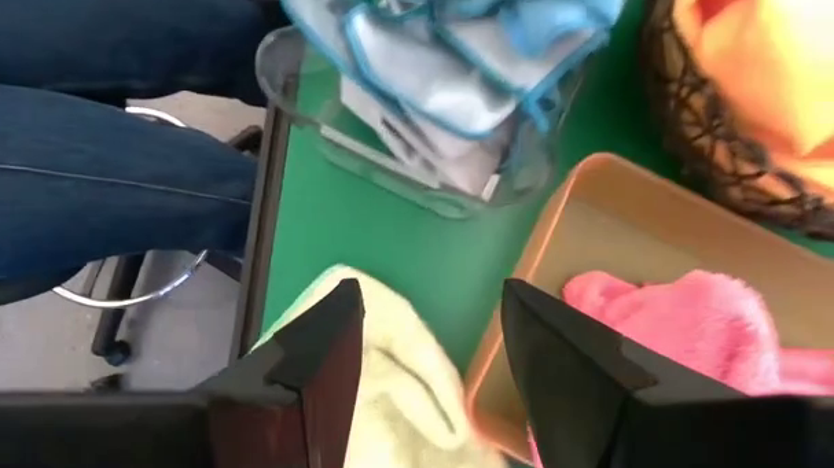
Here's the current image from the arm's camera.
The vertical direction in the picture that takes the tan tray @ column 624, row 225 to the pink cloth @ column 698, row 317 is down.
On the horizontal axis of the image, the gripper is positioned relative to the tan tray @ column 624, row 225 on the left.
In the image, the sideways direction away from the pink cloth @ column 698, row 317 for the gripper is left.
the pink cloth @ column 698, row 317 is the destination; in depth from the camera, the tan tray @ column 624, row 225 goes closer
